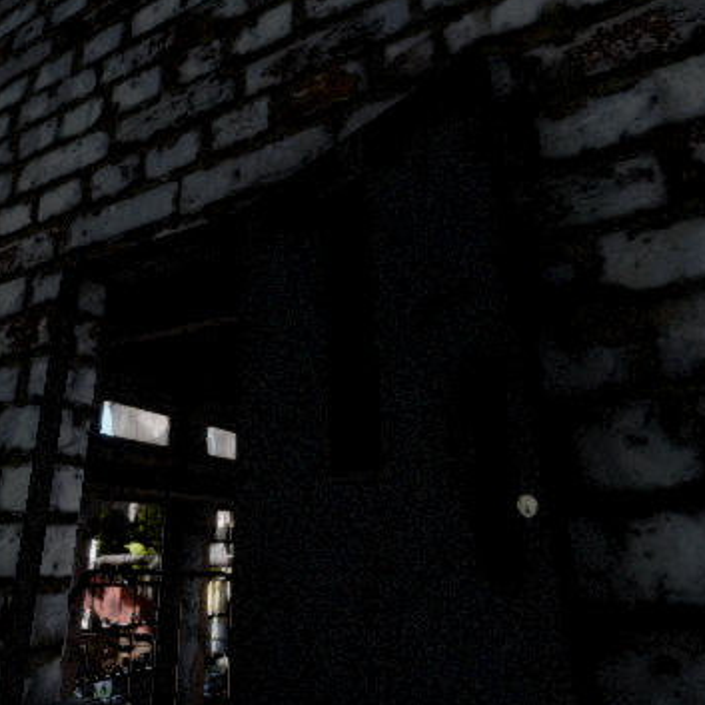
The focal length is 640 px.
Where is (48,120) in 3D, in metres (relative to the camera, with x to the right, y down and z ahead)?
(-1.83, -1.39, 3.48)

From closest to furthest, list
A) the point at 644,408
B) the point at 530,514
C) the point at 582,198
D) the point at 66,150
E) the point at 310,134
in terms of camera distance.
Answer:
the point at 530,514
the point at 644,408
the point at 582,198
the point at 310,134
the point at 66,150

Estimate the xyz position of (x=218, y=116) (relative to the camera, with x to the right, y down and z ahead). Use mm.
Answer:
(-627, -1104, 2794)

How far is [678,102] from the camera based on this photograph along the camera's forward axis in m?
1.91

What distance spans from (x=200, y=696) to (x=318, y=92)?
18752 millimetres

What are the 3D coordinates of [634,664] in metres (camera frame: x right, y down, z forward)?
(0.62, 0.69, 1.69)

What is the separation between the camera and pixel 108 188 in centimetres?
304

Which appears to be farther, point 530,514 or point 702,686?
point 702,686

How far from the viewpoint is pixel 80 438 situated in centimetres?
305

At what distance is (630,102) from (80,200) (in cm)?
254

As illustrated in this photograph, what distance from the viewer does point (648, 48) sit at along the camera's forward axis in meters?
1.98

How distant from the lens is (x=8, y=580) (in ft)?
8.77

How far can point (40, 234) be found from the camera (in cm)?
321

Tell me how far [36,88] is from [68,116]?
53 cm

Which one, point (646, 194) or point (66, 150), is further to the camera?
point (66, 150)

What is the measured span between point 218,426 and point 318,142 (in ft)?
65.0

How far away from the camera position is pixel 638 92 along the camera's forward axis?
1.97m

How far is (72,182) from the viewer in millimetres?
3199

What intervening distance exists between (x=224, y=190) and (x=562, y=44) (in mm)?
1402

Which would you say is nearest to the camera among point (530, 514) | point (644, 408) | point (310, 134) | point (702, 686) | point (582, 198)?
point (530, 514)

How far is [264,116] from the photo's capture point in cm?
266

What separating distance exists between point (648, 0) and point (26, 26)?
12.8 ft
